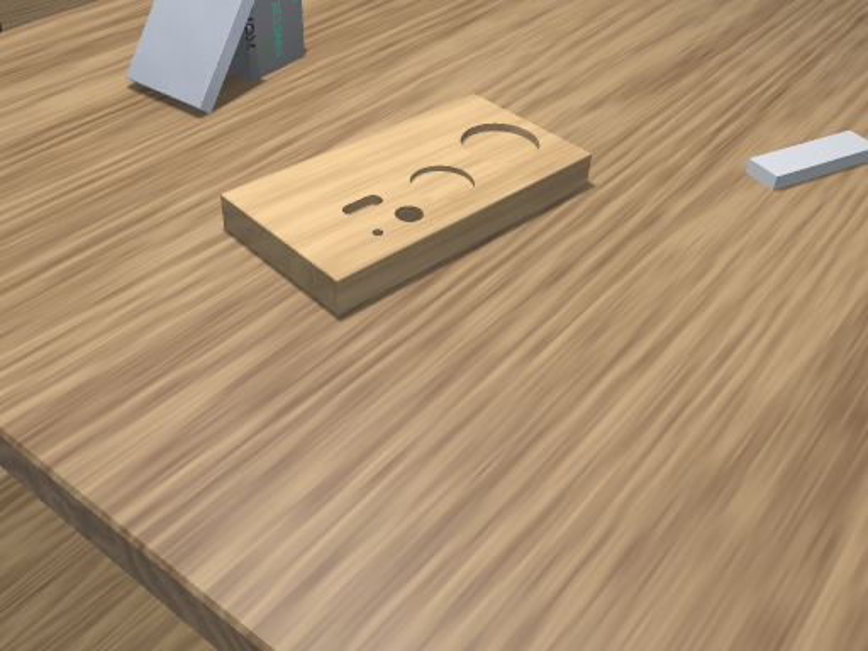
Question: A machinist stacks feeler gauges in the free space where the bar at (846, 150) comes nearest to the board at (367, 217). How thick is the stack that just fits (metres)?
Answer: ~0.097 m

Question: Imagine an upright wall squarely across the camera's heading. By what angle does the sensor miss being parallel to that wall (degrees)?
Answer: ~40°

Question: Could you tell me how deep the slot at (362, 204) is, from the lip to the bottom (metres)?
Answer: ~0.006 m

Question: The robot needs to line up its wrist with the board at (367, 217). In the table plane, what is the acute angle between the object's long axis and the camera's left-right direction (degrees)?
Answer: ~43°

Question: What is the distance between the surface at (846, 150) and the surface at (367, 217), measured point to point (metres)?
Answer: ~0.294 m

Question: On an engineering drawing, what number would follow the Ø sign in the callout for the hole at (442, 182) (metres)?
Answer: ~0.033 m

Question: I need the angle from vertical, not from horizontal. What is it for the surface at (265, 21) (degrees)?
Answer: ~0°

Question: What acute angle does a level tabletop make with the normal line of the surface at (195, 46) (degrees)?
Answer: ~39°

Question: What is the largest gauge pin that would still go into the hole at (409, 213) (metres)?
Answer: ~0.014 m

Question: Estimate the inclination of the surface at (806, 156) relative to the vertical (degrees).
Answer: ~89°

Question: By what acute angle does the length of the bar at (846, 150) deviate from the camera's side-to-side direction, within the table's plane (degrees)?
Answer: ~29°

